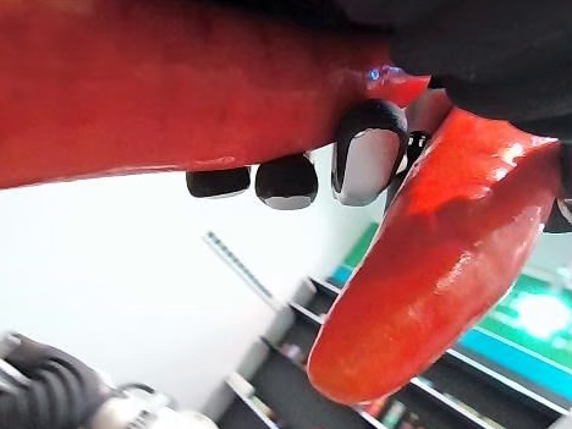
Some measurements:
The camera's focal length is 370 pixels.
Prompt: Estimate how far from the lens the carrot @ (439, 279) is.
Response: 8.4 cm.

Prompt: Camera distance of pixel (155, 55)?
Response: 6.6 cm.

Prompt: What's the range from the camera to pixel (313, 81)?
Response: 8.5 cm.

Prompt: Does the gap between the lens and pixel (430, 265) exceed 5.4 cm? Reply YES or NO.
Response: YES.

